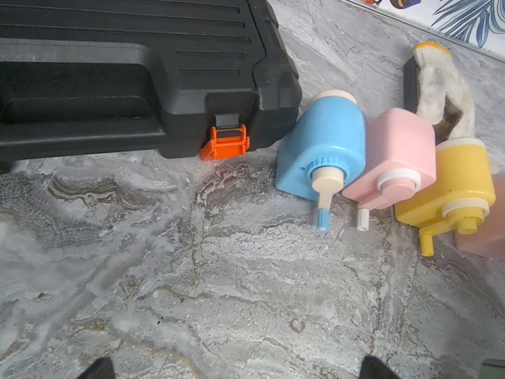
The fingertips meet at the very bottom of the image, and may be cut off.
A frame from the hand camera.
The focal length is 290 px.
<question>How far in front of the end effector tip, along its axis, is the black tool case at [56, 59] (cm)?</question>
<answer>15.7 centimetres</answer>
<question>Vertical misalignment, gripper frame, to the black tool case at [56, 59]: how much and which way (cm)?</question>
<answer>8.6 centimetres up</answer>
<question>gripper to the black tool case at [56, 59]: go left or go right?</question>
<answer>Left</answer>
